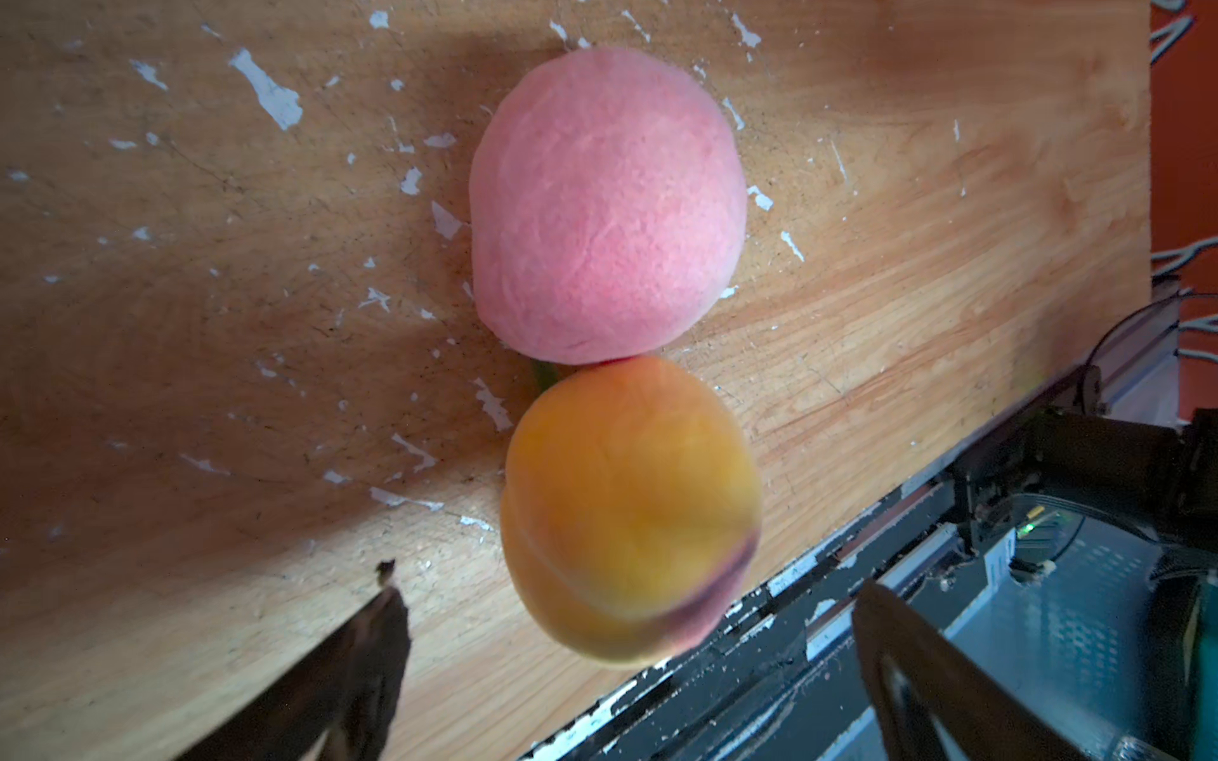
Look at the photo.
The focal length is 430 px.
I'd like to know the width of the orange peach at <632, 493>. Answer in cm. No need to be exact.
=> Somewhere near 7 centimetres.
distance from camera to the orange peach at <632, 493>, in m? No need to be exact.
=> It's about 0.10 metres away.
